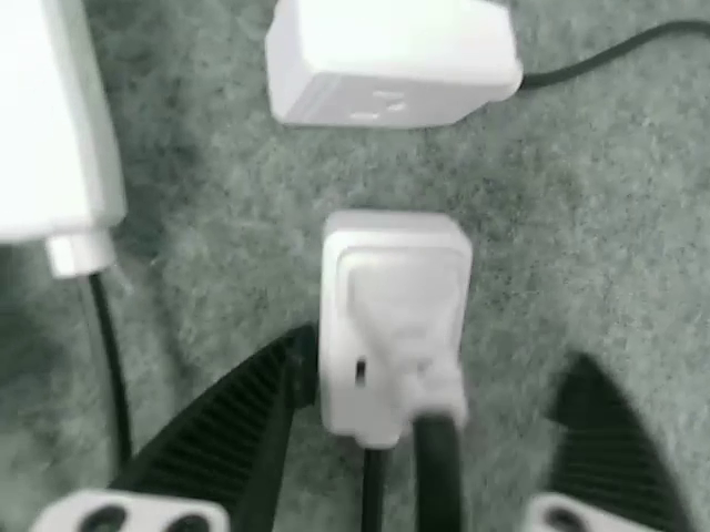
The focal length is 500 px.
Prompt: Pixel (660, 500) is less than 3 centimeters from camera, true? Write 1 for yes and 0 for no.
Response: 0

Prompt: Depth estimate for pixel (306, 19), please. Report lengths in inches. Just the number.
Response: 3.6

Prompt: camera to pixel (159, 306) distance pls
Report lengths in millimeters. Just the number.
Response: 112

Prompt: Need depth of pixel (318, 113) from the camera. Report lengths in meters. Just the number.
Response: 0.110

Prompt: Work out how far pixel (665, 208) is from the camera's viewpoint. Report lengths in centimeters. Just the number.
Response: 16.6

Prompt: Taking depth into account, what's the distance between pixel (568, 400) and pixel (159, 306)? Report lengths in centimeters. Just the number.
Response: 9.2

